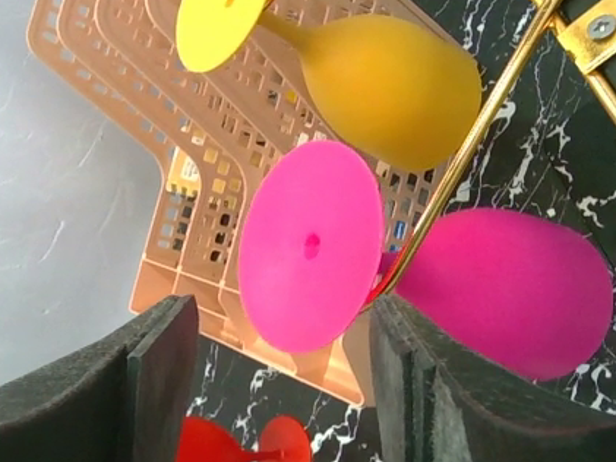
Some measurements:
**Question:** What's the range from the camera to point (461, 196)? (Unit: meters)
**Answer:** 0.497 m

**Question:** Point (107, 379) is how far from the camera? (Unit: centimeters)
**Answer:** 8.7 cm

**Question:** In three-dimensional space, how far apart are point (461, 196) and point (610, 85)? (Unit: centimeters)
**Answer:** 35.2 cm

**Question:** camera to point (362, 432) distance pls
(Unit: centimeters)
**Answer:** 51.2 cm

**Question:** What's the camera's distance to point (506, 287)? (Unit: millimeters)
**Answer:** 238 mm

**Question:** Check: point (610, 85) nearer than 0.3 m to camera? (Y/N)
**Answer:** Y

